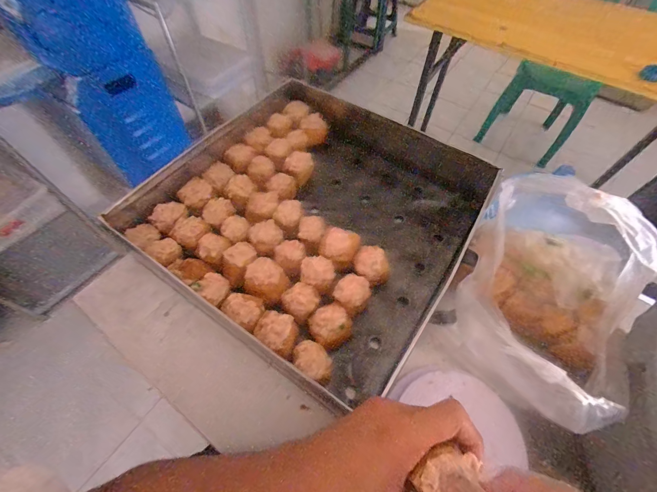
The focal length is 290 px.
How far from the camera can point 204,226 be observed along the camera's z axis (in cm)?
41.7

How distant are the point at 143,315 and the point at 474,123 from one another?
84.97 inches

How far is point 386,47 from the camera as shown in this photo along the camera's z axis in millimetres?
2434

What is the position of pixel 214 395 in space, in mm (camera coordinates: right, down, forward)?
(-145, 189, 371)

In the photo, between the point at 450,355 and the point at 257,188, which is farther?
the point at 257,188

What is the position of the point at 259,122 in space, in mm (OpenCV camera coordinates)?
(-120, -214, 508)

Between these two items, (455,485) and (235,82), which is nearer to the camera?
(455,485)

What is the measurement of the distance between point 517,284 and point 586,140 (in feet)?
5.63

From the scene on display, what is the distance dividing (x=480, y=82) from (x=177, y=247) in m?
2.49

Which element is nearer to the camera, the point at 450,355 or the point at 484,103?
the point at 450,355

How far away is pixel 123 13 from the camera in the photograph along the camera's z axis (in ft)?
0.78

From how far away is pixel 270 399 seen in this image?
0.36 meters

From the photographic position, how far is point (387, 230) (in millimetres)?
479

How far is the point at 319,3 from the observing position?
1929 millimetres

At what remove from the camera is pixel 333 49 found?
2.12 meters

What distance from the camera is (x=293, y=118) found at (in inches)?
21.51

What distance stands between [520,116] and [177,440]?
97.19 inches

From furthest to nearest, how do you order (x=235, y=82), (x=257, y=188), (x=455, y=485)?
(x=235, y=82), (x=257, y=188), (x=455, y=485)

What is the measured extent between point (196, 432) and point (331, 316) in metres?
0.22

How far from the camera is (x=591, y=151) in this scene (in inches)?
61.52

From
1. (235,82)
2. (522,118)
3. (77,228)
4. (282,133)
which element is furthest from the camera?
(522,118)

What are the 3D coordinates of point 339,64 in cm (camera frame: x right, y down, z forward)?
(8.0, -136.0, 219.9)

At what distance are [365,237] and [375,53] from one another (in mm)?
2529
